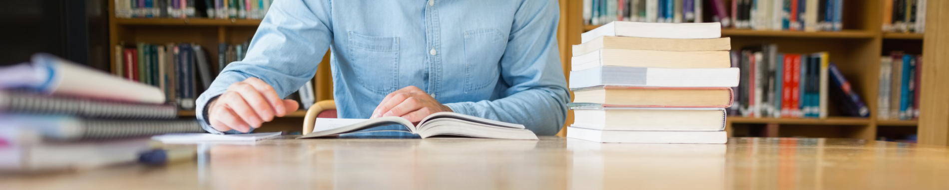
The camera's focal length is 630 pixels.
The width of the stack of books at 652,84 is 10 inches.
